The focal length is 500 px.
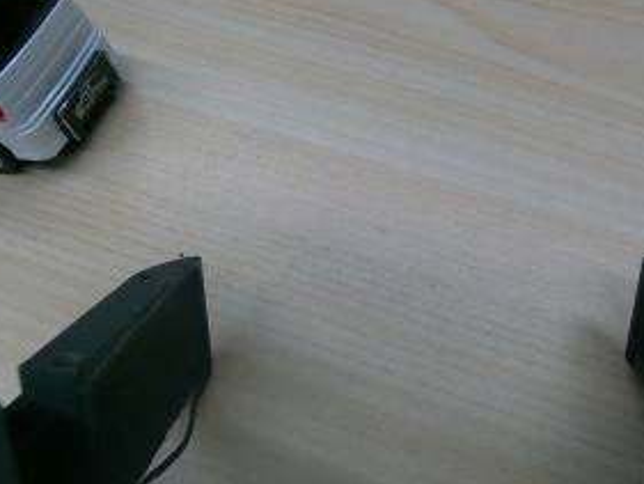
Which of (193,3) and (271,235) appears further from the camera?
(193,3)

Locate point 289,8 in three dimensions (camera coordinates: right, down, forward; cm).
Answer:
(-0.9, -7.2, 15.6)

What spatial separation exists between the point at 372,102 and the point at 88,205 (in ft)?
0.249

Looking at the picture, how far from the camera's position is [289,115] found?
13.5cm

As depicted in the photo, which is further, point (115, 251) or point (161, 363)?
point (115, 251)

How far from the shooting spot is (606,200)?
114 millimetres

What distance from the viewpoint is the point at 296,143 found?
0.130m

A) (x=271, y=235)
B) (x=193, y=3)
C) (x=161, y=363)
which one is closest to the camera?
(x=161, y=363)

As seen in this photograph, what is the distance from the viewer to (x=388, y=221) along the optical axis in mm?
116

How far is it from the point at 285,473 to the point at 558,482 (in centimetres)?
5.0

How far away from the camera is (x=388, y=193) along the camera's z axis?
120 mm

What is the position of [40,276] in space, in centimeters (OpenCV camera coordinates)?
(-6.2, 0.8, 11.7)

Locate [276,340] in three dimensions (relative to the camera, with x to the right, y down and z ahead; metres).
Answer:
(-0.009, 0.020, 0.104)

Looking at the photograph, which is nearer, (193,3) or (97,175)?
(97,175)

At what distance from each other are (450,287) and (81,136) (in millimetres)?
97

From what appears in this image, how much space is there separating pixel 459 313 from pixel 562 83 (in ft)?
0.251

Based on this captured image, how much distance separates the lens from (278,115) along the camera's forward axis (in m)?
0.135

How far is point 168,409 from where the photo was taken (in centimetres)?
7.2

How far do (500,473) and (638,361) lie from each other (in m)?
0.036

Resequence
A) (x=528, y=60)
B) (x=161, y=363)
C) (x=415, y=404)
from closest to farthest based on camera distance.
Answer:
(x=161, y=363)
(x=415, y=404)
(x=528, y=60)

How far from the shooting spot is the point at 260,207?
121 millimetres

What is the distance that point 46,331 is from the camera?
11.0 cm

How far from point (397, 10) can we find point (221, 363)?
0.117 m
